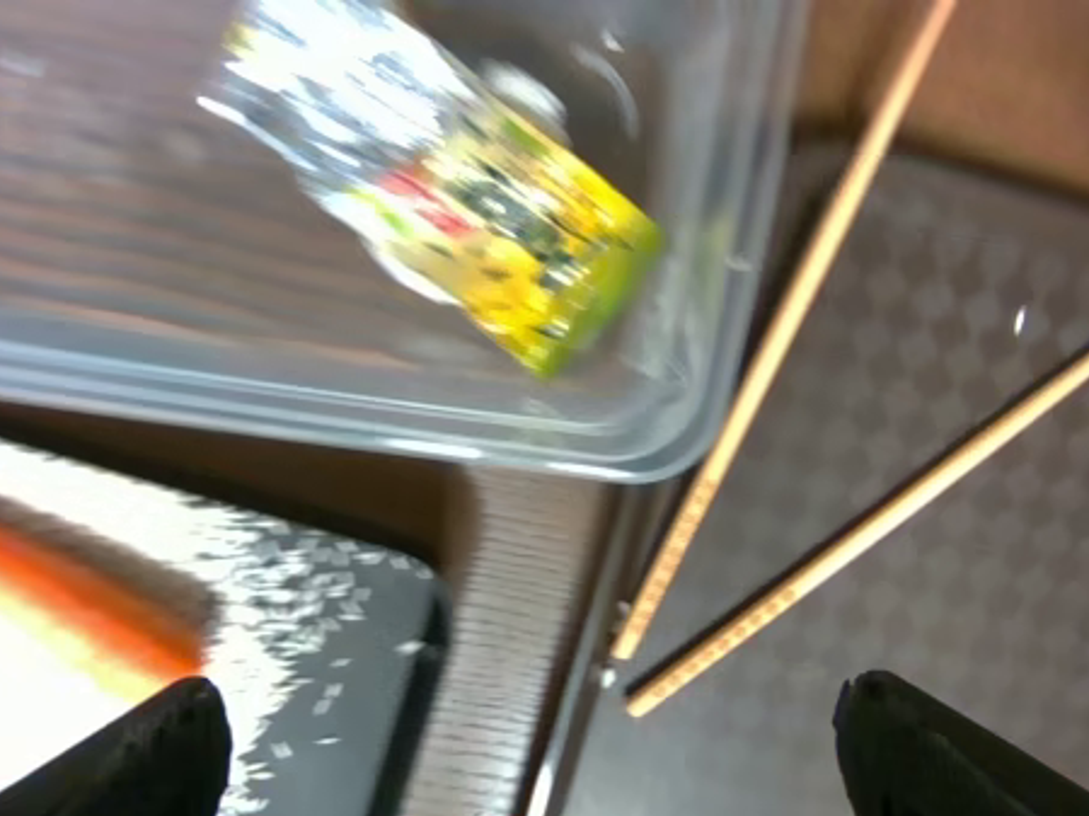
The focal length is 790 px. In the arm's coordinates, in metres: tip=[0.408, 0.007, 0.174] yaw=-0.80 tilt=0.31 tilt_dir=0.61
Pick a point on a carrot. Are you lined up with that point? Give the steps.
Carrot: pixel (64, 604)
Going straight down, the gripper lands at: (506, 459)
Offset right in the image: about -0.142 m
Offset up in the image: about -0.045 m
Image right, in the arm's axes = (cos(yaw), sin(yaw)) = (cos(-0.80), sin(-0.80)) = (0.697, -0.717)
Image up, in the arm's axes = (-sin(yaw), cos(yaw)) = (0.717, 0.697)
Move = offset right * image right + offset up * image up = -0.142 * (0.697, -0.717) + (-0.045) * (0.717, 0.697) = (-0.131, 0.070) m
Goal = tip + move = (0.408, 0.007) + (-0.131, 0.070) = (0.277, 0.077) m
Distance to move = sqrt((-0.131)^2 + 0.070^2) = 0.149 m
Lined up (within 0.02 m)? 0.149 >= 0.02, so no
